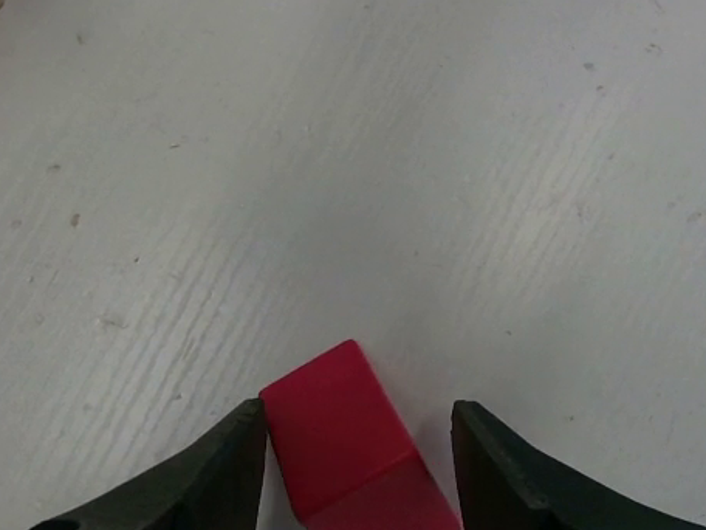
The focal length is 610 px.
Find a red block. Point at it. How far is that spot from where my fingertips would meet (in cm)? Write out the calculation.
Where the fingertips would meet: at (364, 399), depth: about 14.9 cm
Red block: at (363, 490), depth: about 13.1 cm
Forward = object depth - fingertip depth = 13.1 - 14.9 = -1.8 cm
Right of the fingertips: about 0.0 cm
Down from the fingertips: about 1.7 cm
Total distance = sqrt(forward^2 + right^2 + down^2) = sqrt((-1.8)^2 + 0.0^2 + 1.7^2) = 2.5 cm
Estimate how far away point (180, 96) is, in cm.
16.4
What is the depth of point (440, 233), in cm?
16.2
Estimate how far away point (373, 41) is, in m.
0.17
